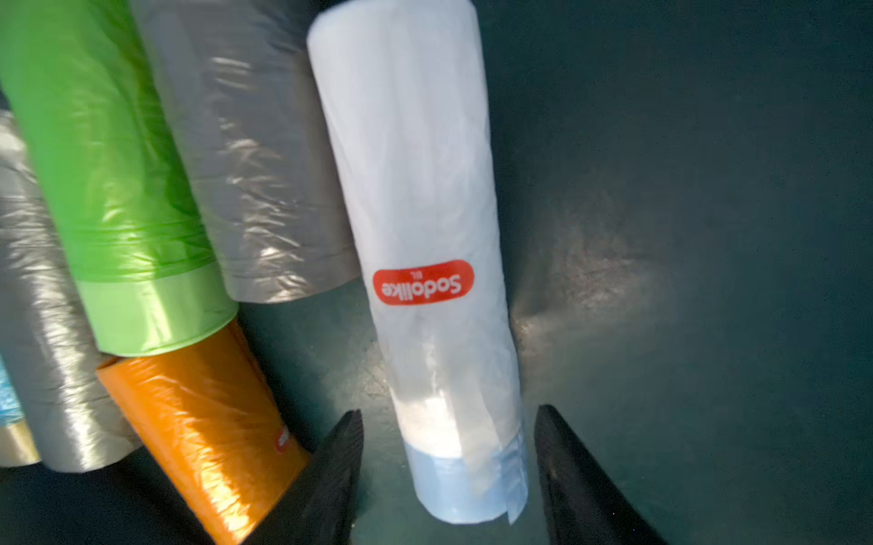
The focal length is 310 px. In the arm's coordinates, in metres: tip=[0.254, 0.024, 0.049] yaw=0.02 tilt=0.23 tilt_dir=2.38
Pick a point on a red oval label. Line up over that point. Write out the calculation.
Red oval label: at (428, 284)
Going straight down, the gripper lands at: (451, 437)
Error right in the picture ≈ -0.007 m
Error up in the picture ≈ 0.049 m
Picture right, in the arm's axes = (cos(yaw), sin(yaw)) = (cos(0.02), sin(0.02)) = (1.000, 0.020)
Picture up, in the arm's axes = (-sin(yaw), cos(yaw)) = (-0.020, 1.000)
Move = error right · picture right + error up · picture up = -0.007 · (1.000, 0.020) + 0.049 · (-0.020, 1.000) = (-0.008, 0.049) m
Goal = tip + move = (0.254, 0.024) + (-0.008, 0.049) = (0.246, 0.073) m
Length of the move = √((-0.008)² + 0.049²) = 0.050 m
Already lined up (within 0.02 m)? 0.050 ≥ 0.02, so no
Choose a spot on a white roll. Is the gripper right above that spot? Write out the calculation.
White roll: at (395, 53)
Going straight down, the gripper lands at: (451, 437)
Error right in the picture ≈ -0.014 m
Error up in the picture ≈ 0.097 m
Picture right, in the arm's axes = (cos(yaw), sin(yaw)) = (cos(0.02), sin(0.02)) = (1.000, 0.020)
Picture up, in the arm's axes = (-sin(yaw), cos(yaw)) = (-0.020, 1.000)
Move = error right · picture right + error up · picture up = -0.014 · (1.000, 0.020) + 0.097 · (-0.020, 1.000) = (-0.016, 0.097) m
Goal = tip + move = (0.254, 0.024) + (-0.016, 0.097) = (0.238, 0.121) m
Length of the move = √((-0.016)² + 0.097²) = 0.098 m
Lined up (within 0.02 m)? 0.098 ≥ 0.02, so no
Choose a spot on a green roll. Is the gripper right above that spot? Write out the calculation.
Green roll: at (80, 91)
Going straight down, the gripper lands at: (451, 437)
Error right in the picture ≈ -0.106 m
Error up in the picture ≈ 0.093 m
Picture right, in the arm's axes = (cos(yaw), sin(yaw)) = (cos(0.02), sin(0.02)) = (1.000, 0.020)
Picture up, in the arm's axes = (-sin(yaw), cos(yaw)) = (-0.020, 1.000)
Move = error right · picture right + error up · picture up = -0.106 · (1.000, 0.020) + 0.093 · (-0.020, 1.000) = (-0.108, 0.091) m
Goal = tip + move = (0.254, 0.024) + (-0.108, 0.091) = (0.146, 0.115) m
Length of the move = √((-0.108)² + 0.091²) = 0.141 m
Lined up (within 0.02 m)? 0.141 ≥ 0.02, so no
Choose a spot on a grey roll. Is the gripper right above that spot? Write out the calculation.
Grey roll: at (225, 50)
Going straight down, the gripper lands at: (451, 437)
Error right in the picture ≈ -0.057 m
Error up in the picture ≈ 0.100 m
Picture right, in the arm's axes = (cos(yaw), sin(yaw)) = (cos(0.02), sin(0.02)) = (1.000, 0.020)
Picture up, in the arm's axes = (-sin(yaw), cos(yaw)) = (-0.020, 1.000)
Move = error right · picture right + error up · picture up = -0.057 · (1.000, 0.020) + 0.100 · (-0.020, 1.000) = (-0.059, 0.099) m
Goal = tip + move = (0.254, 0.024) + (-0.059, 0.099) = (0.195, 0.123) m
Length of the move = √((-0.059)² + 0.099²) = 0.115 m
Lined up (within 0.02 m)? 0.115 ≥ 0.02, so no
